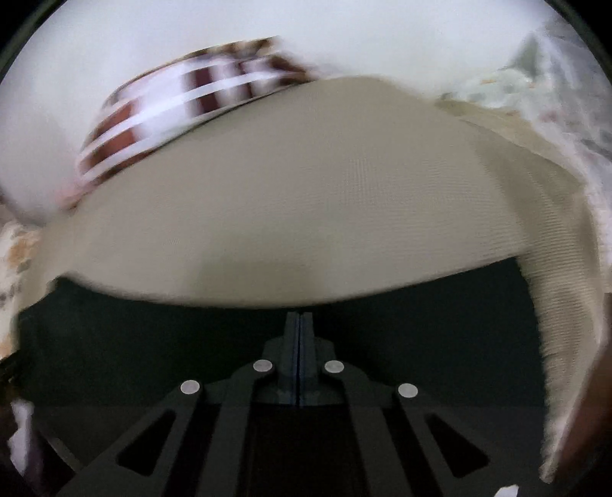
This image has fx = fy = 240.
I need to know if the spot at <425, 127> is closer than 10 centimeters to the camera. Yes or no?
No.
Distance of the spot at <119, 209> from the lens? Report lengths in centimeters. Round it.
Roughly 28 centimeters from the viewpoint.
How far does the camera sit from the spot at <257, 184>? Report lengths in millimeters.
Depth: 219 millimeters.
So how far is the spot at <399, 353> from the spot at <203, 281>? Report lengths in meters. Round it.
Somewhere around 0.15 meters.
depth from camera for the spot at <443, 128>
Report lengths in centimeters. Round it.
Somewhere near 22 centimeters.
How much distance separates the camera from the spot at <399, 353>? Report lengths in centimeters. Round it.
I'd say 12 centimeters.
